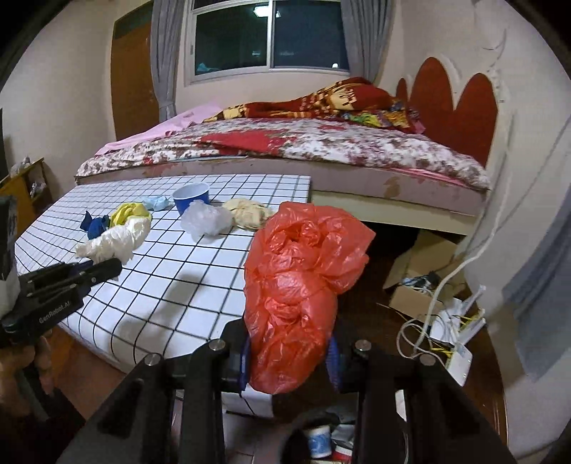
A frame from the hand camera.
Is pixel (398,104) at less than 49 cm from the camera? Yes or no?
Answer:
no
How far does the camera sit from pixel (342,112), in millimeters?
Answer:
1198 mm
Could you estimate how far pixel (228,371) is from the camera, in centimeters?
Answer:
6.8 cm
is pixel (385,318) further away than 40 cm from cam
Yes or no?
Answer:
yes
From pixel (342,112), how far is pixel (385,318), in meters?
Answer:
1.225 m
